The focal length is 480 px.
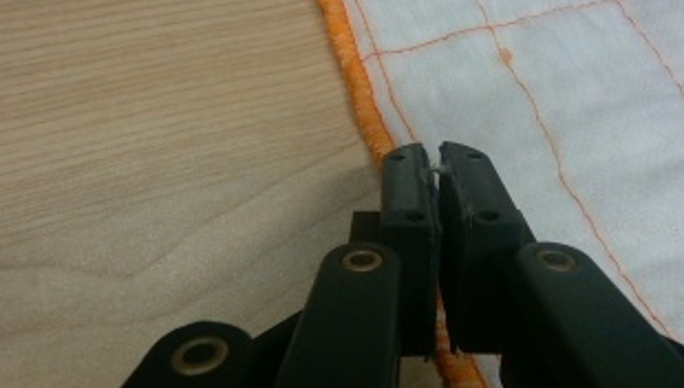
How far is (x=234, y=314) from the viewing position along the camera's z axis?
104 millimetres

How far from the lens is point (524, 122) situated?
0.124 metres

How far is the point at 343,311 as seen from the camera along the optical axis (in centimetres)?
6.2

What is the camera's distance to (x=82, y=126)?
0.122 meters

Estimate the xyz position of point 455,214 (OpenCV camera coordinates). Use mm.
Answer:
(20, 4, 81)

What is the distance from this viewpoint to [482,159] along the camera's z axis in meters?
0.091

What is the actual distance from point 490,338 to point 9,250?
10.1cm

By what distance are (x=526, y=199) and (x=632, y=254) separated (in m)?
0.028

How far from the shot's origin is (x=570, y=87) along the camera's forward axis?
0.128 meters

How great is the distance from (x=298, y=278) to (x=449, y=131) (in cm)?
5.3

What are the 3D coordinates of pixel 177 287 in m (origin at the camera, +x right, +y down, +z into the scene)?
(-0.035, 0.020, 0.107)

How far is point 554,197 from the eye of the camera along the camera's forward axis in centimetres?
11.5

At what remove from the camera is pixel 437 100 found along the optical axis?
12.6 cm

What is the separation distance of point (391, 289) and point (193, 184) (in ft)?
0.223

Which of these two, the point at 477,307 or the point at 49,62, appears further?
the point at 49,62

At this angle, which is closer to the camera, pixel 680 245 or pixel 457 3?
pixel 680 245

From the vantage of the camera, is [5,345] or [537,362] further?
[5,345]

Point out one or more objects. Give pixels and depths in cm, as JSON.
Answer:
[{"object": "orange hem", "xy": [354, 84], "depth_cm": 12.8}]
